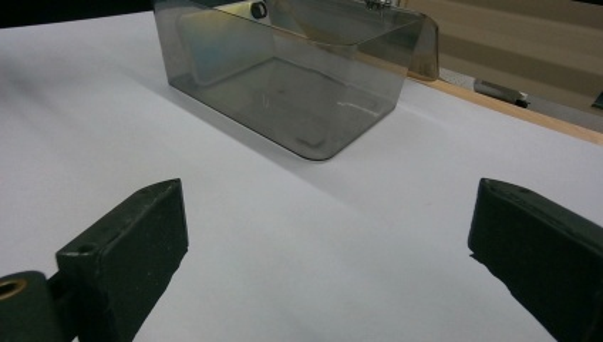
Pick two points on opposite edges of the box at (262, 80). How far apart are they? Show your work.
True span ≈ 25.3 cm
Edge pixels: (168, 80), (403, 80)
Span in the image = 403 - 168 = 235 px
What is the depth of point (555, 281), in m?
0.068
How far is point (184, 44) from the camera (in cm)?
29.5
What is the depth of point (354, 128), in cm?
28.0
